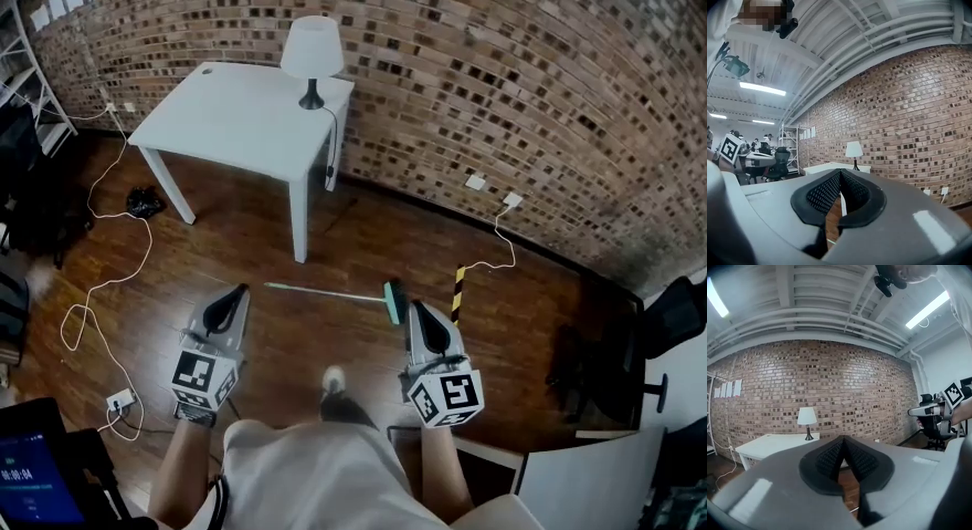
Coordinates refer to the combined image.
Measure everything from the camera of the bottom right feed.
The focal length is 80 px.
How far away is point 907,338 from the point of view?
1.663m

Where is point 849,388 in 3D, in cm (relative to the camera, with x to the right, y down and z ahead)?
(17.0, -16.2, 131.0)

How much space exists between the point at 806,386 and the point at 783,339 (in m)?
1.134

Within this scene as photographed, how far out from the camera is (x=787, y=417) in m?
1.003

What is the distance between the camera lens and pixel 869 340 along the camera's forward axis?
1.688 metres

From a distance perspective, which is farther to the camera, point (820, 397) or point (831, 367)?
point (831, 367)

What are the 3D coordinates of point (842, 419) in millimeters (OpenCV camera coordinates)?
(35, 342, 1190)

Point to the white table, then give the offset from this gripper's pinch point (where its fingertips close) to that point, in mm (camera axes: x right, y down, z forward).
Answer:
[776, 443], offset (-682, 432, 521)

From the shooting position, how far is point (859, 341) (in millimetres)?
1584

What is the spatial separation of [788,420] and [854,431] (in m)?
1.017

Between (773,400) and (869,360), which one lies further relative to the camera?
(869,360)

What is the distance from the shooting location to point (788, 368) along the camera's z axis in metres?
1.109

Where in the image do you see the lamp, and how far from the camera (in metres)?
[806,417], 0.762 metres

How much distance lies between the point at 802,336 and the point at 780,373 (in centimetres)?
87.4

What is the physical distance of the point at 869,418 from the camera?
4.318 feet

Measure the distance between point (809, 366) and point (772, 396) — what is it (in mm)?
742

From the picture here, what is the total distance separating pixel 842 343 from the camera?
1.448m

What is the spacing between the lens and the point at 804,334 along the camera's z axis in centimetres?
126.9

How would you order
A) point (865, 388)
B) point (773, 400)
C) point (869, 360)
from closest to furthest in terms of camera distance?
1. point (773, 400)
2. point (865, 388)
3. point (869, 360)
